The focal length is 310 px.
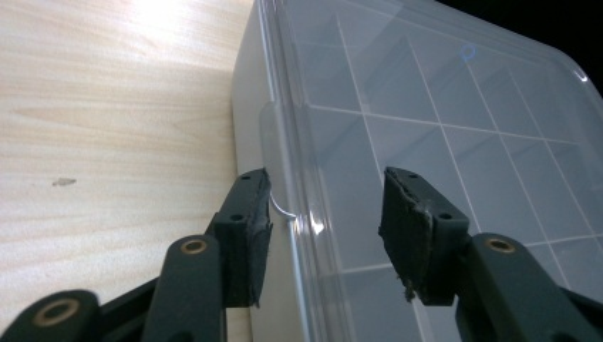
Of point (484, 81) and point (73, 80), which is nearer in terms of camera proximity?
point (73, 80)

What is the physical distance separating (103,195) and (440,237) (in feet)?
0.50

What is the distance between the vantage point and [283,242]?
90 millimetres

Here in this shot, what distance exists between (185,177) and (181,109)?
0.04 metres

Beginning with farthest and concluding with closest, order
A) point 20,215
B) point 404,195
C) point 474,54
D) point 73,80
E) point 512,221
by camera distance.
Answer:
point 474,54 > point 512,221 > point 73,80 > point 20,215 > point 404,195

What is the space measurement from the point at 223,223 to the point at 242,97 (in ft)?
0.38

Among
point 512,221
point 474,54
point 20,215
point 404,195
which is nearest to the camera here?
point 404,195

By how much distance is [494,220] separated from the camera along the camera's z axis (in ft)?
0.67

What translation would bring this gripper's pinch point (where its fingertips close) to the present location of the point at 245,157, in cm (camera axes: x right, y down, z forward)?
(-4.0, -1.5, 5.5)

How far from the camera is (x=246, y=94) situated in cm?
16.4

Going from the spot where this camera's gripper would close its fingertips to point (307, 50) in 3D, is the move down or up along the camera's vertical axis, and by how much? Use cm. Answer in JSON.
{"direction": "up", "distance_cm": 8.0}

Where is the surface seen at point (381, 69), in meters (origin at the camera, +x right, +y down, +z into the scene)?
(0.054, -0.069, 0.208)

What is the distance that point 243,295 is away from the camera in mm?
74

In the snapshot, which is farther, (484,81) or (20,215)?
(484,81)

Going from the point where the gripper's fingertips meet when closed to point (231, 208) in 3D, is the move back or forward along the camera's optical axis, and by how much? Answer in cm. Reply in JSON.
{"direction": "back", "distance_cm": 3.7}

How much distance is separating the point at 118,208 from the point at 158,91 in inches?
2.93

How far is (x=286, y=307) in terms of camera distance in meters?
0.09

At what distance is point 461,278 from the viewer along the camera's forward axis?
71 millimetres

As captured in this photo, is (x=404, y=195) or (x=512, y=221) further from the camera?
(x=512, y=221)

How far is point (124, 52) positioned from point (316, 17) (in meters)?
0.12

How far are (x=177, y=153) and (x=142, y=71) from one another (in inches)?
2.23

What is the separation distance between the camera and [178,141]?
0.18 meters

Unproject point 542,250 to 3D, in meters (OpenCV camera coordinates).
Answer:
(0.164, 0.054, 0.208)

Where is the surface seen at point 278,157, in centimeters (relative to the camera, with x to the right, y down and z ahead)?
(-0.7, -0.4, 9.6)

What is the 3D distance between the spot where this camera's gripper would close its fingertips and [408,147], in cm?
10.8

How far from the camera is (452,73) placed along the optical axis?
23.4 cm

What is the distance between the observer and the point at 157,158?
169 millimetres
